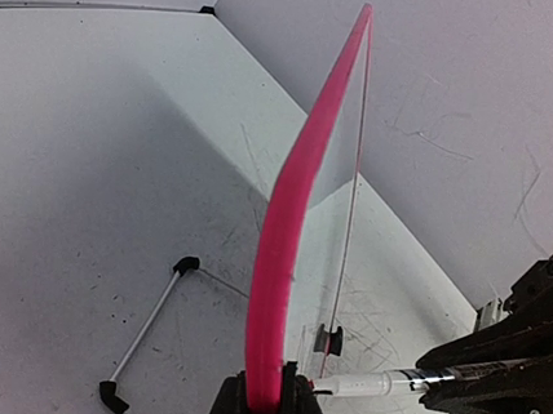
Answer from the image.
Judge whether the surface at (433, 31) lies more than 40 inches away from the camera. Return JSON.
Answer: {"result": false}
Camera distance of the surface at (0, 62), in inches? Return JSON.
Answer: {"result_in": 14.9}
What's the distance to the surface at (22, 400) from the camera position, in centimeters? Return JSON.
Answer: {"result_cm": 23.1}
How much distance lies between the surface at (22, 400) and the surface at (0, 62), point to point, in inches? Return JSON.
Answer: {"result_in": 13.2}
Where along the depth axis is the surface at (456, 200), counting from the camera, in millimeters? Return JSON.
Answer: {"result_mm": 675}
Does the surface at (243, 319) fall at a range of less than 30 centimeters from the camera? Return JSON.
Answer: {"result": false}
